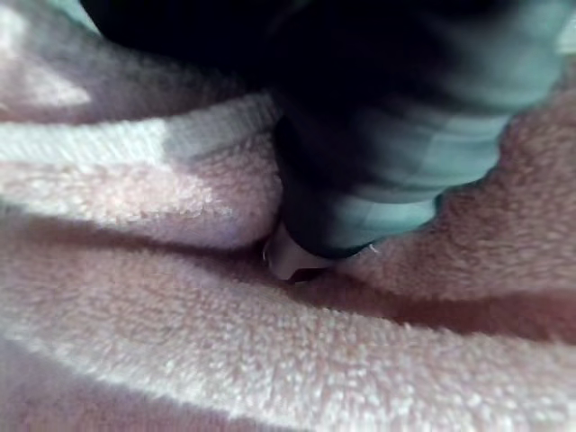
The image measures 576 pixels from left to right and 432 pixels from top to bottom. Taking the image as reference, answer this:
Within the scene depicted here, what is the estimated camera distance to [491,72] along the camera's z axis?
0.052 metres

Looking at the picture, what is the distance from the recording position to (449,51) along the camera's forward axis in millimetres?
52

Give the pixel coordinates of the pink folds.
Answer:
(180, 343)

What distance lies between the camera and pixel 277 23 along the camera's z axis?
0.072 m

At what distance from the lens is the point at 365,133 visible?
0.068 m

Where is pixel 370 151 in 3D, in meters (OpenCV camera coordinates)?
(0.019, -0.018, 0.069)

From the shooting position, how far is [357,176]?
0.073m

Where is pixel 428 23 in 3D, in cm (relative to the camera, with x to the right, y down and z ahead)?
(2.4, -3.5, 4.8)

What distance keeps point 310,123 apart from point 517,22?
0.141 feet

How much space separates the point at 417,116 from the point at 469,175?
0.026 metres

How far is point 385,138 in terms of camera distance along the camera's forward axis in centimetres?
7.0

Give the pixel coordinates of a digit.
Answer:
(360, 206)

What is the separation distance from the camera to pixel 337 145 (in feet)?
0.228

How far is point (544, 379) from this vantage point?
0.276 feet
